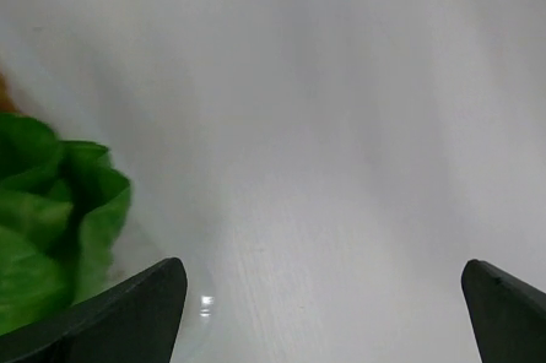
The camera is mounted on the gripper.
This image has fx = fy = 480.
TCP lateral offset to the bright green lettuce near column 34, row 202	left: 0.102 metres
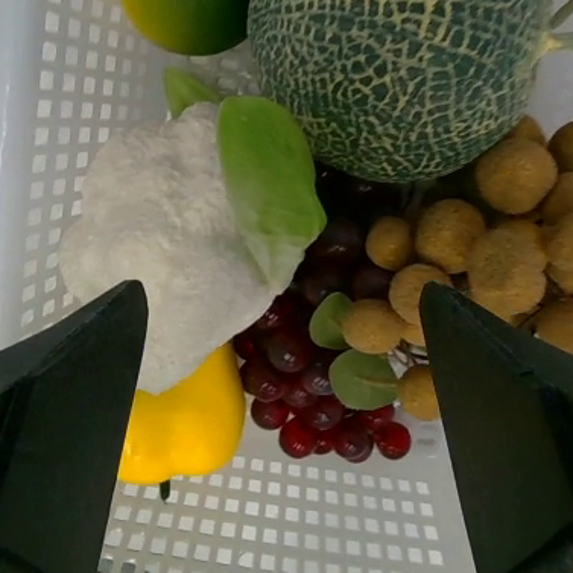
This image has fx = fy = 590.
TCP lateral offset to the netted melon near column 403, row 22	right: 0.033 metres
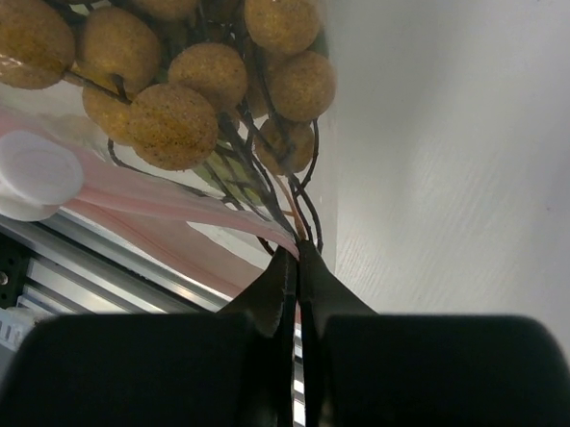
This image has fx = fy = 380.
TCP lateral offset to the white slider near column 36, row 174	left: 0.050 metres
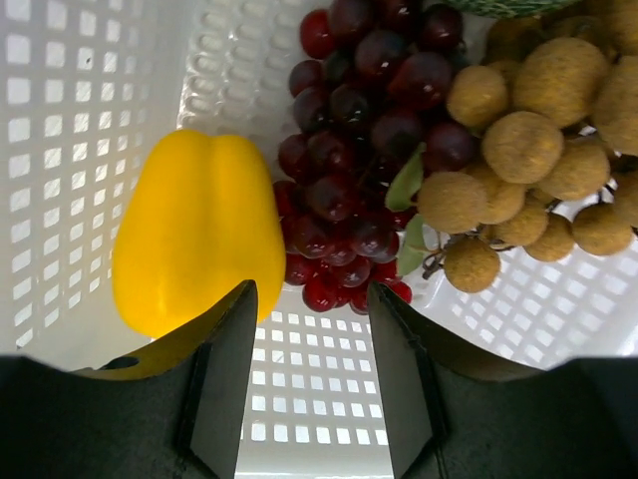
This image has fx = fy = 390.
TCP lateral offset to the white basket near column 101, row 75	left: 0.076 metres
